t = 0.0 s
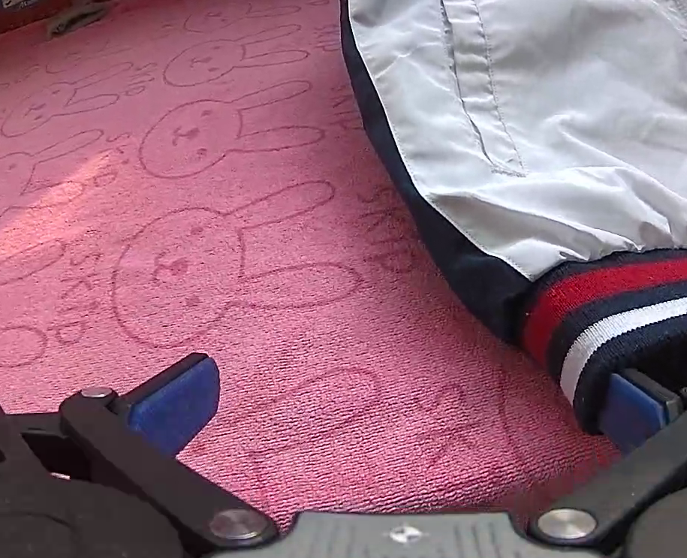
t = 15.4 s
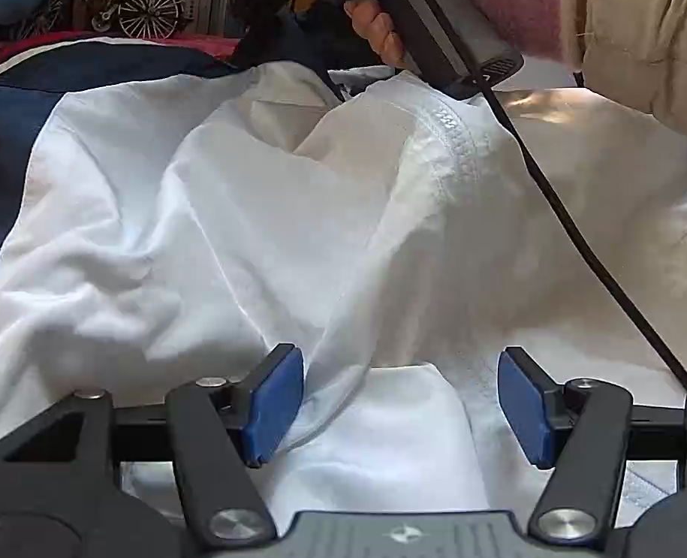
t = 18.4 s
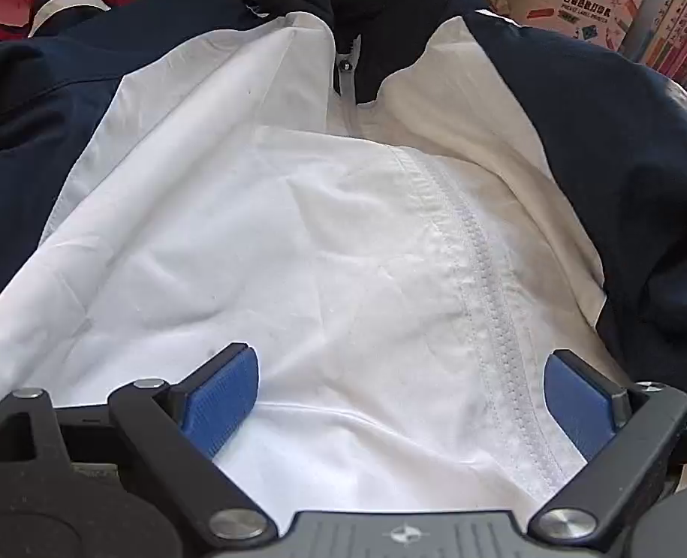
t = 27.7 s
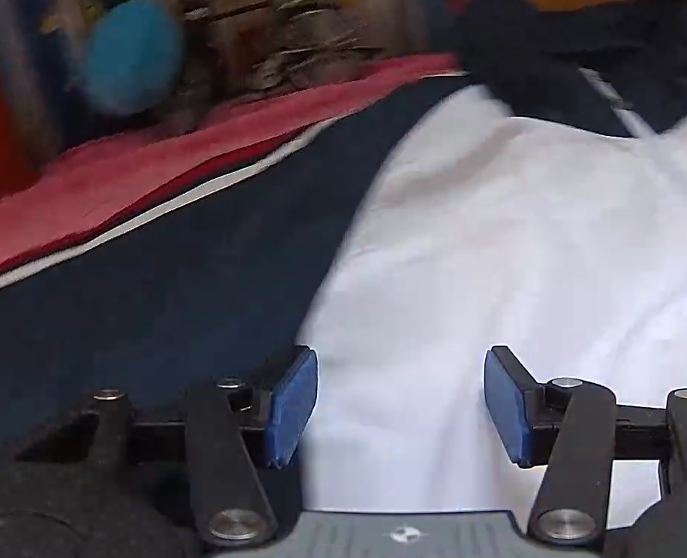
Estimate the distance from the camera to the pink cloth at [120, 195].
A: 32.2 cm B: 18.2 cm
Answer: A
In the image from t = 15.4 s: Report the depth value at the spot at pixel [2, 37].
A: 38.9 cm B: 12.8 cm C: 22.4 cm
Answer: A
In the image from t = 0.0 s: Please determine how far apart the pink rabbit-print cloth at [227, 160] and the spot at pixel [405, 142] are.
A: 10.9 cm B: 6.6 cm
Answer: A
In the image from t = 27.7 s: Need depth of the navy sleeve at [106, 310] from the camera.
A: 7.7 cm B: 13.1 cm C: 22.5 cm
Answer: C
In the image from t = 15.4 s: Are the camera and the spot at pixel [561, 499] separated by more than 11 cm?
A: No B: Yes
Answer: A
